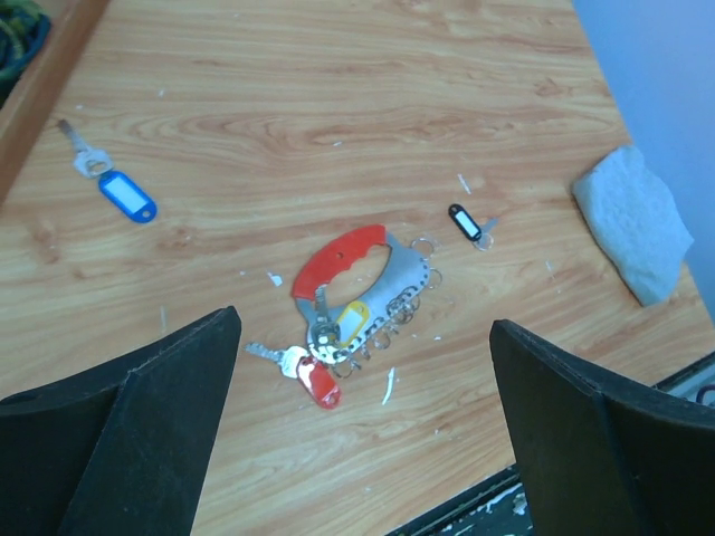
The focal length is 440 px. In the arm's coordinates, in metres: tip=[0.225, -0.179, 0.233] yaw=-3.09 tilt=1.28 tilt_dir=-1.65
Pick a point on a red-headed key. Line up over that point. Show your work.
Red-headed key: at (314, 374)
Spot straight below the gripper: (244, 389)
Gap right in the image ≈ 0.056 m
Gap up in the image ≈ 0.015 m
Image right, in the arm's axes = (cos(yaw), sin(yaw)) = (cos(-3.09), sin(-3.09)) = (-0.999, -0.052)
Image up, in the arm's axes = (-sin(yaw), cos(yaw)) = (0.052, -0.999)
Move = gap right × image right + gap up × image up = 0.056 × (-0.999, -0.052) + 0.015 × (0.052, -0.999) = (-0.055, -0.018) m
Target = tip + move = (0.225, -0.179) + (-0.055, -0.018) = (0.170, -0.197) m
Length of the move = √((-0.055)² + (-0.018)²) = 0.058 m
Lined up to begin with (within 0.02 m)? 0.058 ≥ 0.02, so no
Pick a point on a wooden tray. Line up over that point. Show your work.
Wooden tray: at (26, 111)
Spot straight below the gripper: (244, 389)
Gap right in the image ≈ -0.178 m
Gap up in the image ≈ 0.167 m
Image right, in the arm's axes = (cos(yaw), sin(yaw)) = (cos(-3.09), sin(-3.09)) = (-0.999, -0.052)
Image up, in the arm's axes = (-sin(yaw), cos(yaw)) = (0.052, -0.999)
Move = gap right × image right + gap up × image up = -0.178 × (-0.999, -0.052) + 0.167 × (0.052, -0.999) = (0.187, -0.158) m
Target = tip + move = (0.225, -0.179) + (0.187, -0.158) = (0.412, -0.337) m
Length of the move = √(0.187² + (-0.158)²) = 0.245 m
Lined up to begin with (within 0.02 m)? 0.245 ≥ 0.02, so no
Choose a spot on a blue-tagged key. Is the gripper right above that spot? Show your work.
Blue-tagged key: at (93, 162)
Spot straight below the gripper: (244, 389)
Gap right in the image ≈ -0.139 m
Gap up in the image ≈ 0.160 m
Image right, in the arm's axes = (cos(yaw), sin(yaw)) = (cos(-3.09), sin(-3.09)) = (-0.999, -0.052)
Image up, in the arm's axes = (-sin(yaw), cos(yaw)) = (0.052, -0.999)
Move = gap right × image right + gap up × image up = -0.139 × (-0.999, -0.052) + 0.160 × (0.052, -0.999) = (0.147, -0.153) m
Target = tip + move = (0.225, -0.179) + (0.147, -0.153) = (0.372, -0.332) m
Length of the move = √(0.147² + (-0.153)²) = 0.212 m
Lined up (within 0.02 m)? 0.212 ≥ 0.02, so no
